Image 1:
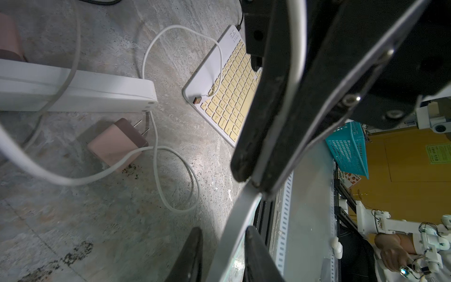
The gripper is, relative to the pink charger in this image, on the right.
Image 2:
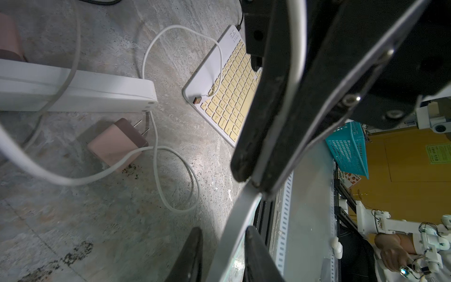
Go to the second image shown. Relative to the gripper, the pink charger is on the left.
